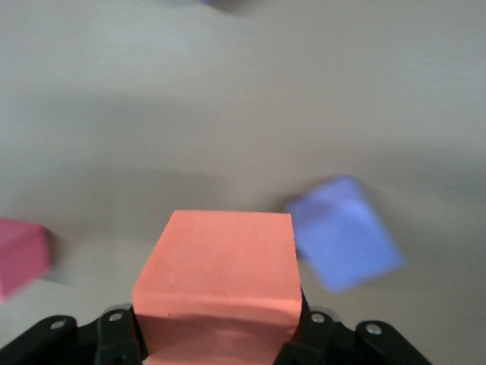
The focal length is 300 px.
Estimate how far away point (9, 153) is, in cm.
30.2
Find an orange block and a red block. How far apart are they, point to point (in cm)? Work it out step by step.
Orange block: at (216, 296), depth ~ 10.5 cm
Red block: at (24, 249), depth ~ 30.1 cm
Gap in the image plane ~ 21.9 cm
Depth gap = 30.1 - 10.5 = 19.6 cm
Total distance = sqrt(gap in the image plane**2 + depth gap**2) = sqrt(21.9**2 + 19.6**2) = 29.4 cm
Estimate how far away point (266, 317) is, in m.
0.106
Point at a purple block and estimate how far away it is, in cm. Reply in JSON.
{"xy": [343, 239], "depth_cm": 21.0}
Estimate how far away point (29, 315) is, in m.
0.367
